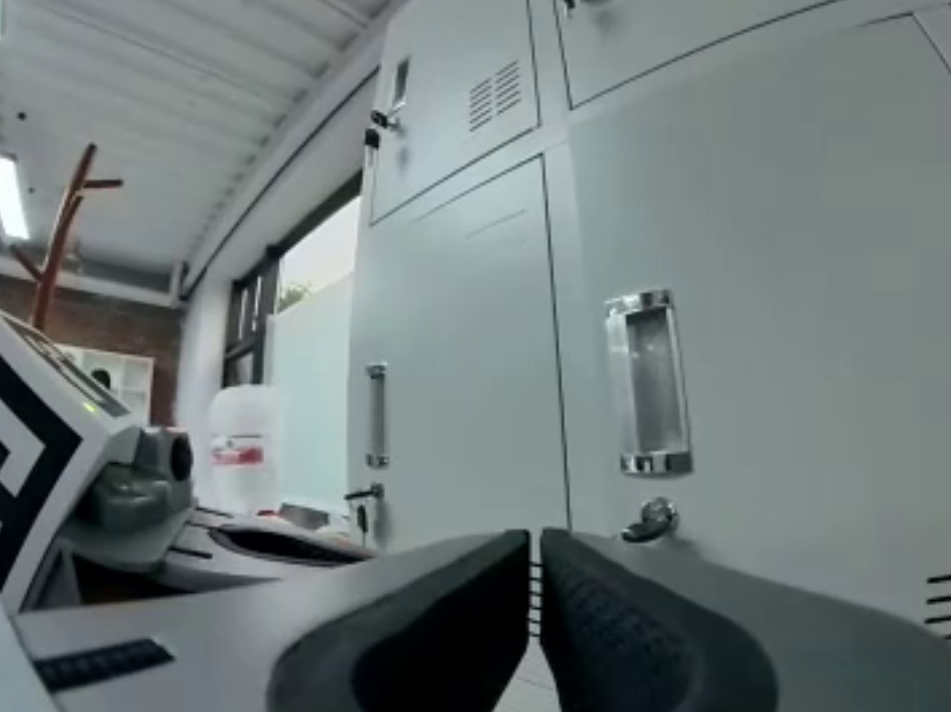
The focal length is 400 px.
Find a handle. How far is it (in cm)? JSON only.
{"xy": [648, 382], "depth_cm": 23.8}
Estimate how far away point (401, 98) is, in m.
0.49
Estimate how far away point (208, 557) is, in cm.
10.6
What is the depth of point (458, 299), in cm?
35.3
